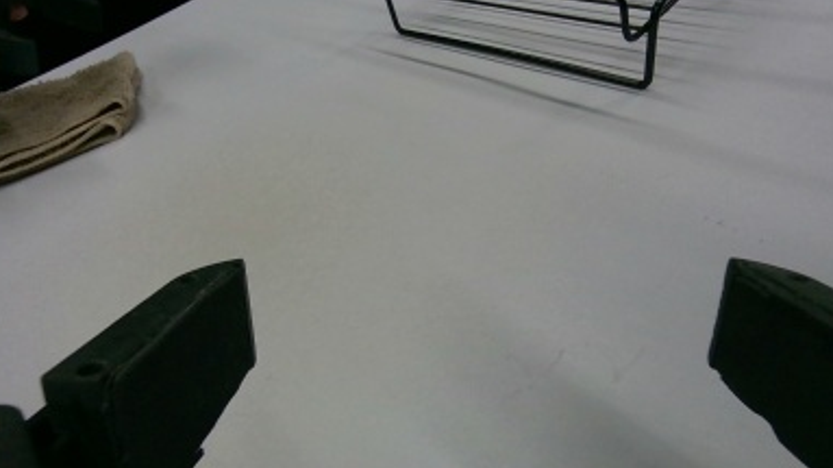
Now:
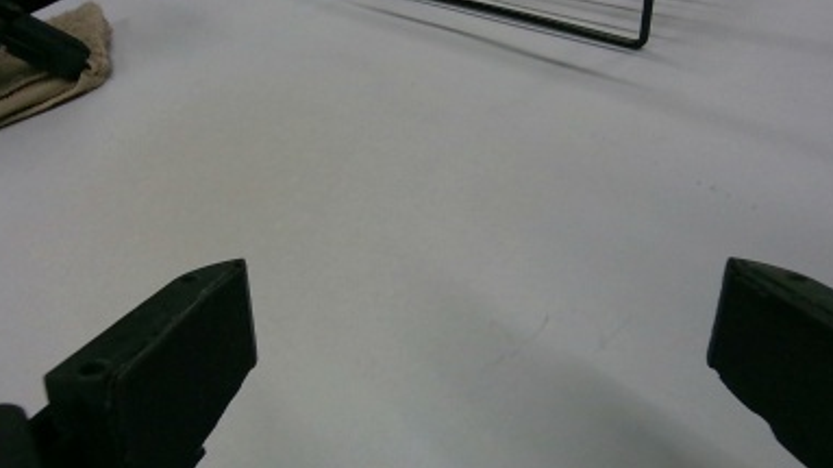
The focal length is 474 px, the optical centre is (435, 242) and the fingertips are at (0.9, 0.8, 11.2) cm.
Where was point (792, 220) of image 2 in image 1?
[799, 254]
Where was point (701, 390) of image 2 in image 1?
[715, 424]
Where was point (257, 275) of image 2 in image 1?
[281, 309]
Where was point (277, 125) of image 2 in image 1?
[298, 166]
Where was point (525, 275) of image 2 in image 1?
[539, 309]
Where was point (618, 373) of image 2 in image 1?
[633, 406]
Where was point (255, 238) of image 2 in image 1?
[278, 274]
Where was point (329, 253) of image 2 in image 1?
[350, 289]
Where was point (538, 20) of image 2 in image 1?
[548, 63]
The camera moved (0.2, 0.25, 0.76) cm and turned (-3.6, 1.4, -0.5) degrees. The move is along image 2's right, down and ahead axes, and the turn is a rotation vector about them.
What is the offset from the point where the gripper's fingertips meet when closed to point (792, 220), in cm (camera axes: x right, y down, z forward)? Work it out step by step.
Same point in image 1: (799, 254)
Lens distortion: small
Without the rotation = (799, 254) rotated by (3.6, -1.4, 0.5) degrees = (781, 227)
Parallax in x = 781 - 792 = -11 px
Pixels from centre = 781 - 435 = 346 px
Depth = (focal length * move right - pixels from centre * move ahead) / parallax = (474 * 0.2 - 346 * 0.76) / (-11) = (94.8 - 262.96) / (-11) = -168.16 / (-11) = 15.3 cm
Right of the camera ~ 11.7 cm
Down from the camera ~ -0.7 cm
From the fingertips = (right, down, depth) - fingertips = (11.7, -0.7, 15.3) - (0.9, 0.8, 11.2) = (10.8, -1.5, 4.1) cm
Between the fingers? no
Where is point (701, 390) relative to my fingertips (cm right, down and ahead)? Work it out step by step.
Same point in image 1: (715, 424)
Lens distortion: small
Without the rotation = (715, 424) rotated by (3.6, -1.4, 0.5) degrees = (692, 391)
Parallax in x = 692 - 701 = -9 px, too small to triangulate
Depth ~ 13.2 cm
Right of the camera = (x - centre x) * depth / focal length = (701 - 435) * 13.2 / 474 = 7.4 cm
Down from the camera = (y - centre y) * depth / focal length = (390 - 242) * 13.2 / 474 = 4.1 cm
From the fingertips = (right, down, depth) - fingertips = (7.4, 4.1, 13.2) - (0.9, 0.8, 11.2) = (6.5, 3.3, 2.0) cm
Between the fingers? no
